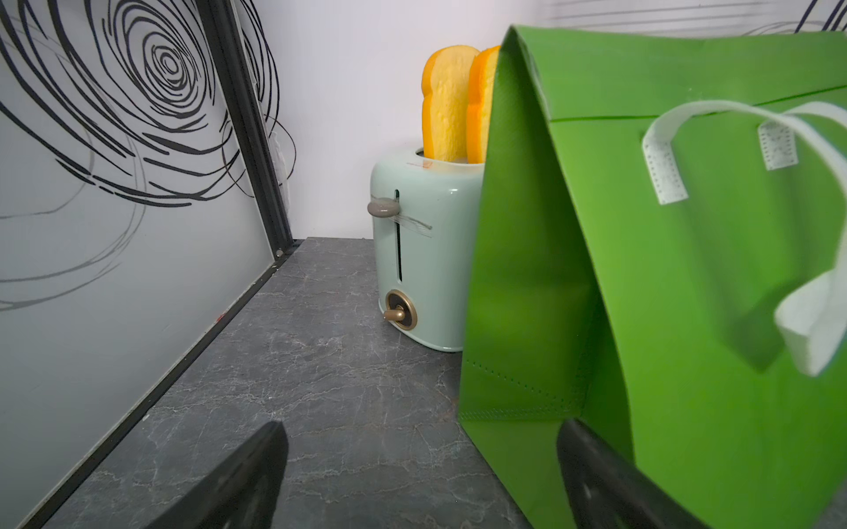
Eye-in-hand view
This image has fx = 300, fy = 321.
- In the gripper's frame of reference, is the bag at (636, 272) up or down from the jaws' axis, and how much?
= up: 4.0 centimetres
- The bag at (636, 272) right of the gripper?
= yes
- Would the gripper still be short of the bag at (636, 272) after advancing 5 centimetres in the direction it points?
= no
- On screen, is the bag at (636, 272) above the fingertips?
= yes
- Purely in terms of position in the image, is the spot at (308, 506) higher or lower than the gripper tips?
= lower
